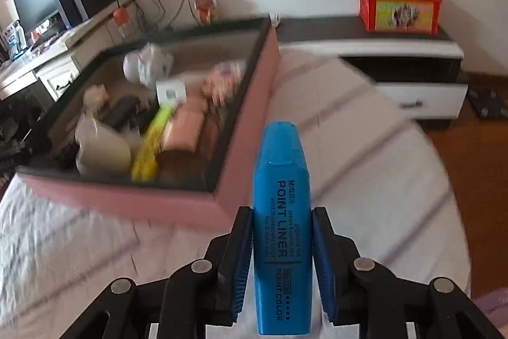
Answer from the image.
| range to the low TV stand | 923 millimeters |
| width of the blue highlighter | 23 millimeters |
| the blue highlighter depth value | 104 millimeters |
